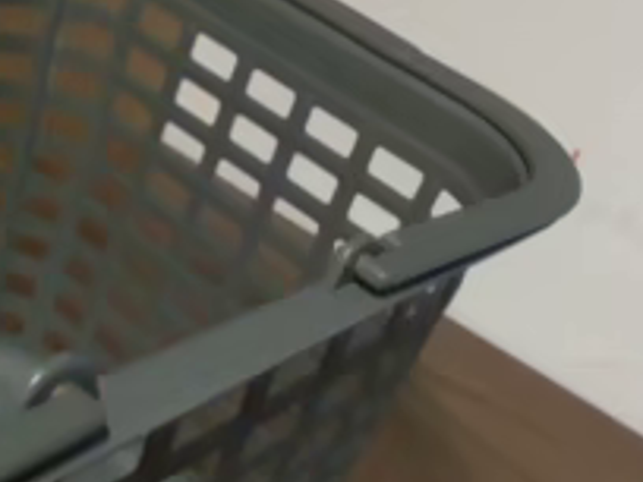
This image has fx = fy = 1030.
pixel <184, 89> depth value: 0.50 m
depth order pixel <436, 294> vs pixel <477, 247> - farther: pixel <436, 294>
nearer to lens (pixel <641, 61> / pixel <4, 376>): pixel <4, 376>
